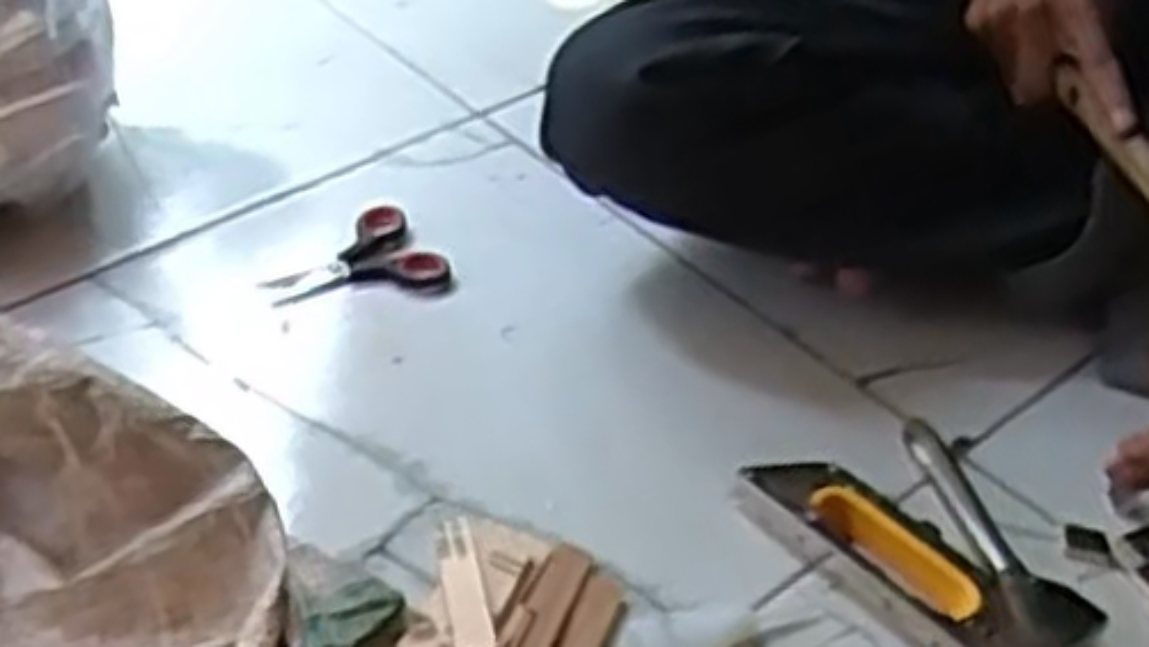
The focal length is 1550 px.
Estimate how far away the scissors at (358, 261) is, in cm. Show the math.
Opposite edges: (261, 287), (453, 272)
Physical size across the line of sight: about 11.9 cm
Apparent size = sqrt((453 - 261)^2 + (287 - 272)^2) = 193 px
Depth = focal length * physical size / apparent size = 1550 * 11.9 / 193 = 95.6 cm
